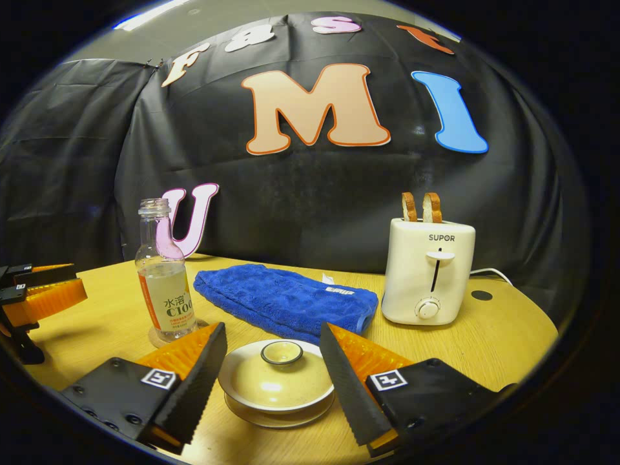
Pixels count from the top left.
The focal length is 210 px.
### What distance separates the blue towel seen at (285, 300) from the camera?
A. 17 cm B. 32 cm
B. 32 cm

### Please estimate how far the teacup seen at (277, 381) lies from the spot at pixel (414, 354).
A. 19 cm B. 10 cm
A. 19 cm

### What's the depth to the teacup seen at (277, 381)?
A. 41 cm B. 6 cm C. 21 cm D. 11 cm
D. 11 cm

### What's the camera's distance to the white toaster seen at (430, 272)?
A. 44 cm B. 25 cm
B. 25 cm

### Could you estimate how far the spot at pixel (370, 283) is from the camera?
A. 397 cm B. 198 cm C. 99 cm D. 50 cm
D. 50 cm

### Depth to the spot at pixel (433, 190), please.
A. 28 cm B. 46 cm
B. 46 cm

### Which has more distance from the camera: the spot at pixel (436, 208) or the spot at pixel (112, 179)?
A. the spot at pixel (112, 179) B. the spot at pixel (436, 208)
A. the spot at pixel (112, 179)

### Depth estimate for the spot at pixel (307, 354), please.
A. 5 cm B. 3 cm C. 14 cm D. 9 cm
C. 14 cm

